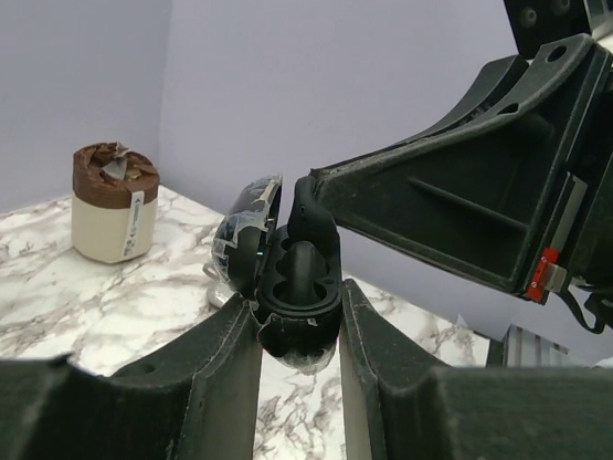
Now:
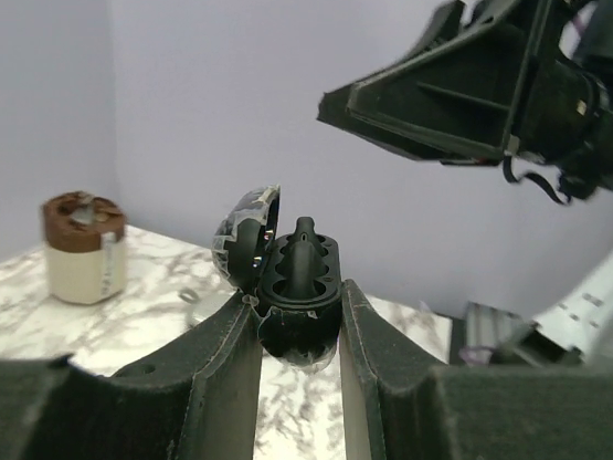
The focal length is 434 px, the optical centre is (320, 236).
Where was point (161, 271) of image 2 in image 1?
[189, 240]
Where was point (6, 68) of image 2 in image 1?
[58, 2]
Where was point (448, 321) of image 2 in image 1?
[486, 341]
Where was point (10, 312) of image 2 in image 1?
[29, 259]
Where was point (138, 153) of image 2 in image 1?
[183, 112]
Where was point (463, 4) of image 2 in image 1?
moved
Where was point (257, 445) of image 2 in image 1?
[262, 449]
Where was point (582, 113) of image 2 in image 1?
moved
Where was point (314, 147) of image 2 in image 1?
[369, 131]
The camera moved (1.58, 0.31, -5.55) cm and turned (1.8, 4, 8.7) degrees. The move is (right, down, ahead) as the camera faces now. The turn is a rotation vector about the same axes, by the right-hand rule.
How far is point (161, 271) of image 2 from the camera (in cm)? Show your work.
Match in image 1: (189, 240)
Lens distortion: small
Without the rotation = (189, 240) rotated by (-1.8, -4, -8.7) degrees = (158, 276)
Shift in y = 276 - 271 = 5 px, too small to triangulate
Depth by eye ≈ 73.8 cm
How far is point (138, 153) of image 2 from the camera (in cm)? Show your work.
Match in image 1: (183, 112)
Lens distortion: small
Without the rotation = (183, 112) rotated by (-1.8, -4, -8.7) degrees = (134, 148)
Shift in y = 148 - 153 = -5 px, too small to triangulate
Depth by eye ≈ 86.9 cm
